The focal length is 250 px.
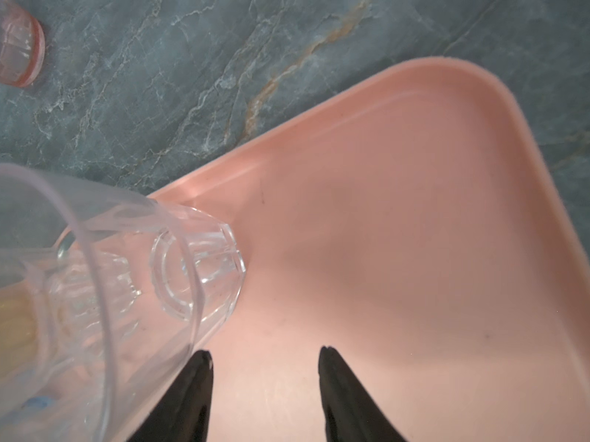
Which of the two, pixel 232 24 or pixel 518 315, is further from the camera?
pixel 232 24

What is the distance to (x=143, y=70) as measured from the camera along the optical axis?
153mm

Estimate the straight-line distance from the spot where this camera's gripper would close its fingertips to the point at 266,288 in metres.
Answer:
0.04

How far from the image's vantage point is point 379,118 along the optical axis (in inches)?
4.76

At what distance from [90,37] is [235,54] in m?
0.12

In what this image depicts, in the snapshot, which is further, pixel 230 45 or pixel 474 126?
pixel 230 45

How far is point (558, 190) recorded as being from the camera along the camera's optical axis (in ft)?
0.37

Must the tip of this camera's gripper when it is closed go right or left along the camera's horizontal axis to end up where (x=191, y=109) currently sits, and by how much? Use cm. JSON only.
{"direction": "left", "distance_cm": 5.2}

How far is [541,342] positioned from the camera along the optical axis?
0.11 meters

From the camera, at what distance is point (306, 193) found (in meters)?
0.13

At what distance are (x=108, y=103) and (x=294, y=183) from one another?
14.8cm

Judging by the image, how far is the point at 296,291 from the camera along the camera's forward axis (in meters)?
0.13

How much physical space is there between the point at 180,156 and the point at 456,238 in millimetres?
151

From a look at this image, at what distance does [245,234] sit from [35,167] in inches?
7.71

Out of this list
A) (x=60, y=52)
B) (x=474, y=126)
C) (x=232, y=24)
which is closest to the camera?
(x=474, y=126)

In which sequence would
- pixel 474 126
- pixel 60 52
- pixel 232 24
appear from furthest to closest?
pixel 60 52 → pixel 232 24 → pixel 474 126

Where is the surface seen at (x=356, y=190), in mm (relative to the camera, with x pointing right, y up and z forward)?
(29, 14, 124)

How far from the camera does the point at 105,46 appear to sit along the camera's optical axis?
0.525ft

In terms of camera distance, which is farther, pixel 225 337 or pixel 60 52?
pixel 60 52

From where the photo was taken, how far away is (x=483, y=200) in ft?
0.37

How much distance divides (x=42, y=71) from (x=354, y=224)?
262mm

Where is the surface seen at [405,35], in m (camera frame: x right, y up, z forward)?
(0.050, 0.081, 0.122)

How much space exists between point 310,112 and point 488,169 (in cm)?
7.7

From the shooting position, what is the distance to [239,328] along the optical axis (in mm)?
138

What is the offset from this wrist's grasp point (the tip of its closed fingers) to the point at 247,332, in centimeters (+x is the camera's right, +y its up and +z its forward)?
(-1.4, -0.9, 4.4)

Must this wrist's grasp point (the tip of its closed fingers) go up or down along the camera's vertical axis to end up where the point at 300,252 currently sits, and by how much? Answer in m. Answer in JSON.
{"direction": "up", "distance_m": 0.034}

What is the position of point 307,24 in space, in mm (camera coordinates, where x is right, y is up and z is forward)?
(6, 96, 131)
